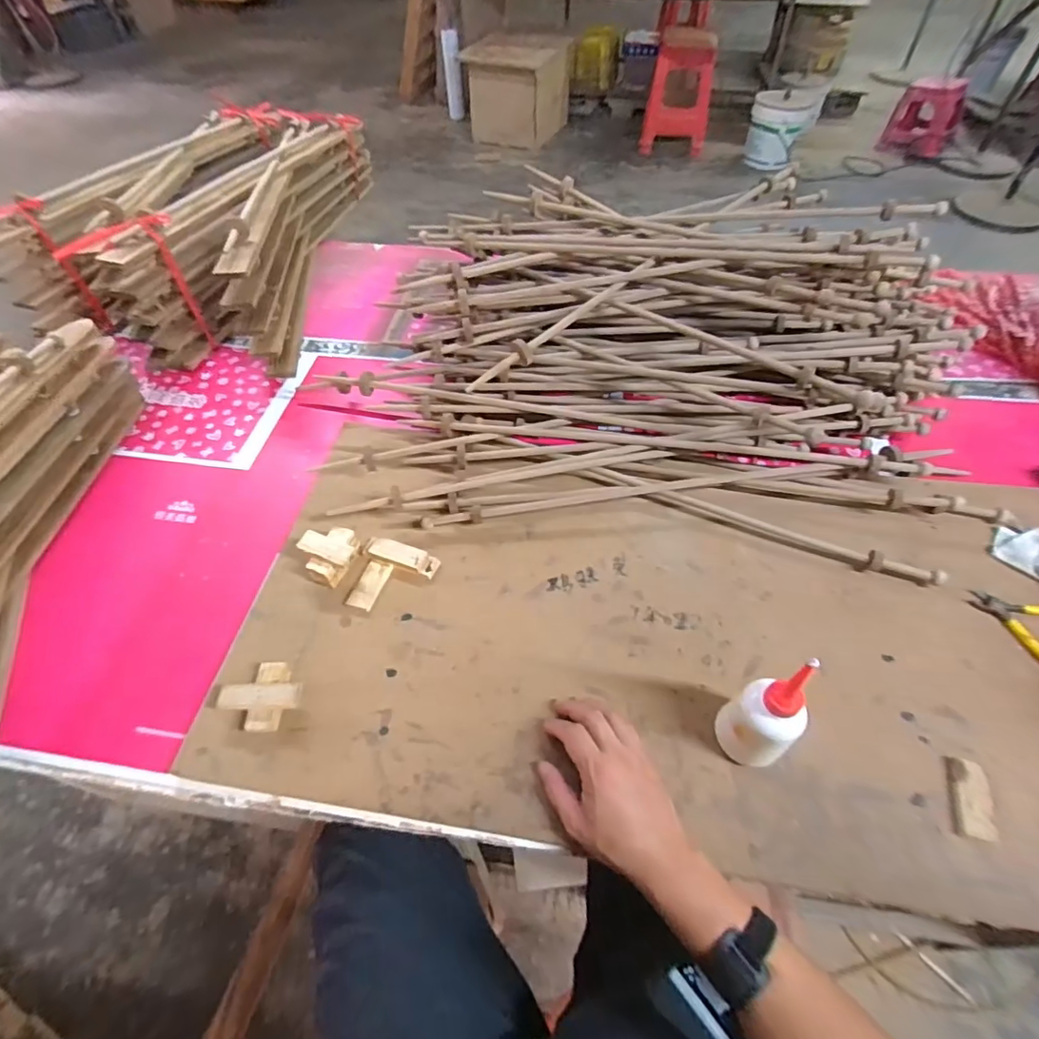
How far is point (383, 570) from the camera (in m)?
0.662
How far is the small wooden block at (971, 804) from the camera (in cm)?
51.3
